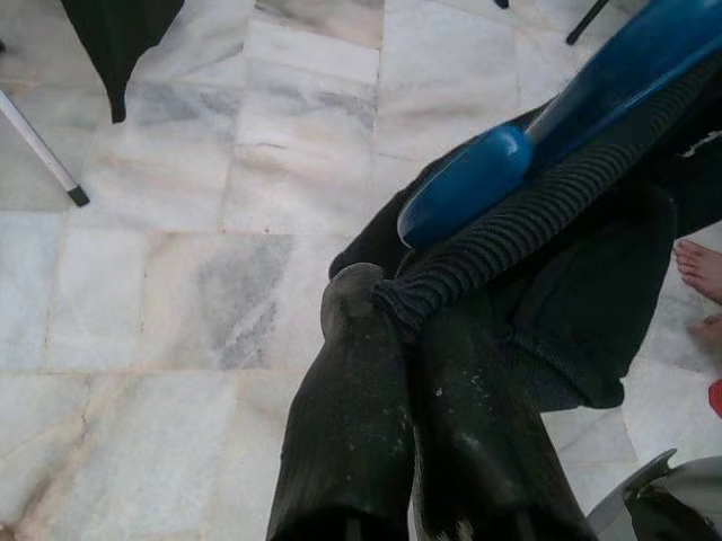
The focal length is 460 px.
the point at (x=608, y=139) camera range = 0.07 meters.
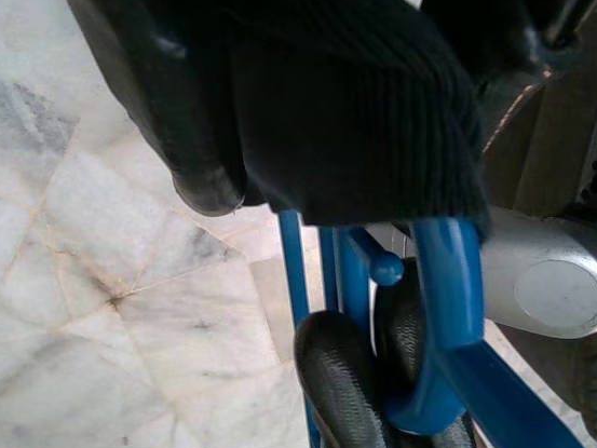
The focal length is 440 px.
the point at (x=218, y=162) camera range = 0.07 meters.
